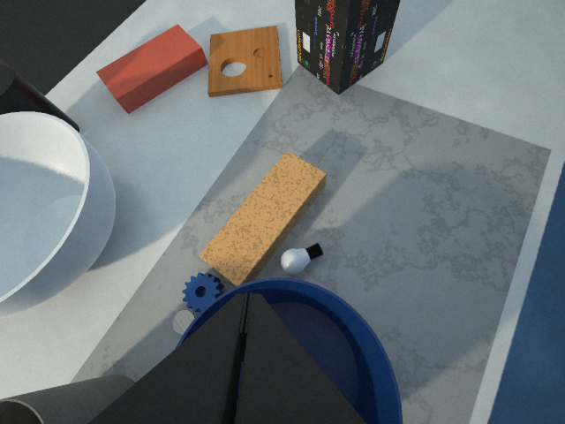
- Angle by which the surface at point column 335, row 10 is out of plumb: 0 deg
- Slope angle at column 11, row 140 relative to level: 78 deg
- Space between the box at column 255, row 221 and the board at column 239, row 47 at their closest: 11.9 cm
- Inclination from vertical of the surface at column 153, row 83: 1 deg
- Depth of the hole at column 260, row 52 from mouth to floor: 0.3 cm
